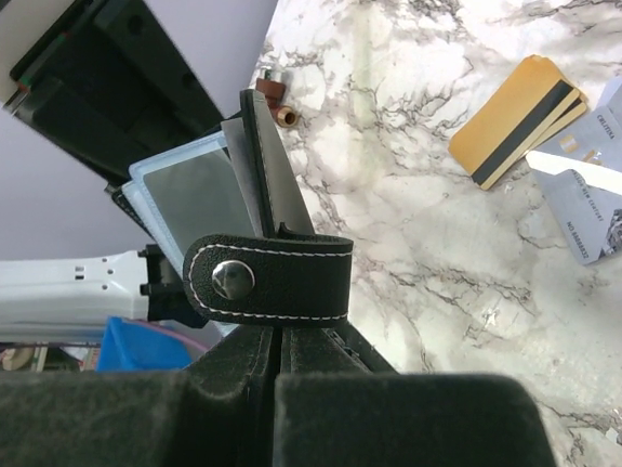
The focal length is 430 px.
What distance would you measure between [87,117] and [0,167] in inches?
21.96

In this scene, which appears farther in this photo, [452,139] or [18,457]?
[452,139]

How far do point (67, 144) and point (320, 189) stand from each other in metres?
0.33

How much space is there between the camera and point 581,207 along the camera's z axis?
26.5 centimetres

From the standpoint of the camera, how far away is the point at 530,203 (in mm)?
296

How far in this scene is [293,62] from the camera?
58.1 centimetres

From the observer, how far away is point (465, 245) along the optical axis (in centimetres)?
33.0

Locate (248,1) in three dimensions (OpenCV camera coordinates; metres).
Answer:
(-0.099, -0.364, 0.670)

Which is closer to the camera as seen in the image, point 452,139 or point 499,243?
point 499,243

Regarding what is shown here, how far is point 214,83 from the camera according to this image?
0.70m

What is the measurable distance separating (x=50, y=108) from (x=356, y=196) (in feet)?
1.01

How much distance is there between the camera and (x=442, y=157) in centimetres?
36.1

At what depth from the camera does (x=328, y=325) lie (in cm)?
10.3

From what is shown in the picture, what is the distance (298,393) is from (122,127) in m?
0.21

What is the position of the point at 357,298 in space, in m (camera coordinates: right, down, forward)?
(0.045, 0.063, 0.414)

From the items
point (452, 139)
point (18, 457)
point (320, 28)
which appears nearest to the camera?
point (18, 457)

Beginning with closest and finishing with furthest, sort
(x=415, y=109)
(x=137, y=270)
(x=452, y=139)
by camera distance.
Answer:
(x=452, y=139) < (x=415, y=109) < (x=137, y=270)

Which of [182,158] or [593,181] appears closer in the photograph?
[182,158]

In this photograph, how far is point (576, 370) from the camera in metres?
0.26

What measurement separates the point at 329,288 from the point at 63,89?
14.5 cm

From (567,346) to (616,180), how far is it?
0.341 ft

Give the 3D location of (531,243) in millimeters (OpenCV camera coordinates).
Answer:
(151, 7, 291)

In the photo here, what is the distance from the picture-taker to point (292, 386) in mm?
34
